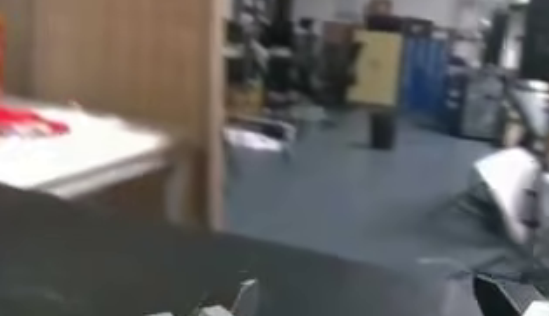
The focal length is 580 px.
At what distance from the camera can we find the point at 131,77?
64.21 inches

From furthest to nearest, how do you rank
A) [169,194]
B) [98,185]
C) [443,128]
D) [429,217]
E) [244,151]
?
[443,128], [244,151], [429,217], [169,194], [98,185]

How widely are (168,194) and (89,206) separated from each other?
0.619 m

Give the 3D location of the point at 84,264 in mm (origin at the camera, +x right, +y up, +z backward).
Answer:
(-180, -102, -576)

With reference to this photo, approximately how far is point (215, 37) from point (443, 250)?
85.31 inches

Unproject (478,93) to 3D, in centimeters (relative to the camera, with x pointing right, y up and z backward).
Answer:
(226.7, 71.4, -616.4)

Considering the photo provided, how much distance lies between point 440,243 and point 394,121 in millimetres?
2604

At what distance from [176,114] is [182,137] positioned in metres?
0.353

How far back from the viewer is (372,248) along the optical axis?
2.893 meters

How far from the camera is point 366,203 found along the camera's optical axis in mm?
3673

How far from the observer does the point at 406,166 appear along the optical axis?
475.3 cm

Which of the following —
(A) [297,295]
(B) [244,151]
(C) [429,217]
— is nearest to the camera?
(A) [297,295]

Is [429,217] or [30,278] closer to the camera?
[30,278]

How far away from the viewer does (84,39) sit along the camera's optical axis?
161.9cm

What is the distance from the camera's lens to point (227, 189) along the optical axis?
373.2cm

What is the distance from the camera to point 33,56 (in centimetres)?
163.7

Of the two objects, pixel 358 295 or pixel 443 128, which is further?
pixel 443 128

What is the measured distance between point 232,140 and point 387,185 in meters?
1.462

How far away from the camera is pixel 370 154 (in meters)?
5.119

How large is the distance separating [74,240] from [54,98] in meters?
1.129

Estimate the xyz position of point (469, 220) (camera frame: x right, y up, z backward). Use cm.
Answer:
(119.9, -38.6, -341.3)

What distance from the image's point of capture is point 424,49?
7.553m

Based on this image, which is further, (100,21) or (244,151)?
(244,151)
